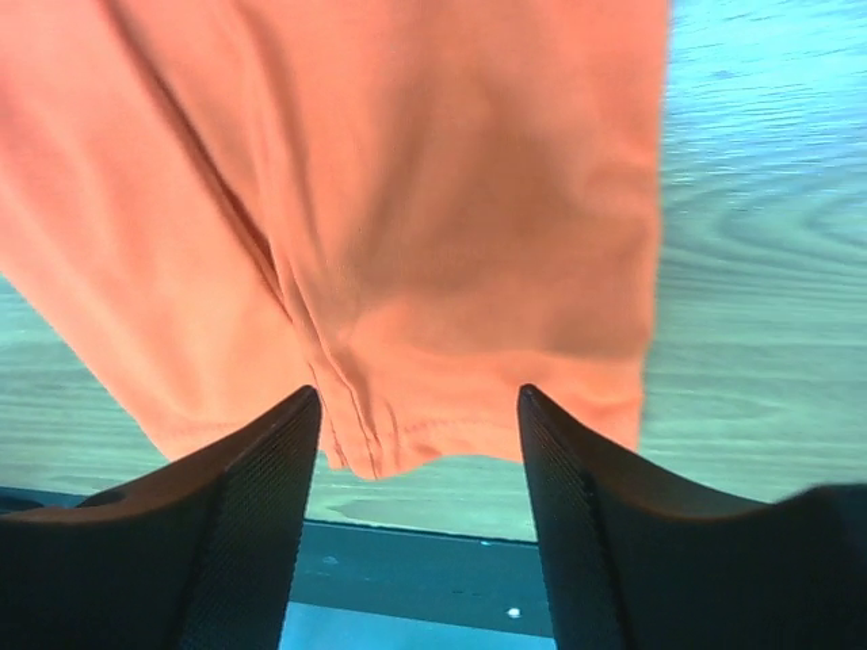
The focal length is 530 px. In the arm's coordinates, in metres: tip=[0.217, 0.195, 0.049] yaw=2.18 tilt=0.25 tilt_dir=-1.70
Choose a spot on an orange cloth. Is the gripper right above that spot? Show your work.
Orange cloth: at (386, 203)
Going straight down, the gripper lands at: (438, 316)
Gap right in the picture ≈ -0.014 m
Gap up in the picture ≈ 0.041 m
Picture right, in the arm's axes = (cos(yaw), sin(yaw)) = (cos(2.18), sin(2.18)) = (-0.572, 0.820)
Picture up, in the arm's axes = (-sin(yaw), cos(yaw)) = (-0.820, -0.572)
Move = gap right × picture right + gap up × picture up = -0.014 × (-0.572, 0.820) + 0.041 × (-0.820, -0.572) = (-0.026, -0.035) m
Target = tip + move = (0.217, 0.195) + (-0.026, -0.035) = (0.191, 0.160) m
Distance to move = √((-0.026)² + (-0.035)²) = 0.044 m
Lined up (within 0.02 m)? 0.044 ≥ 0.02, so no
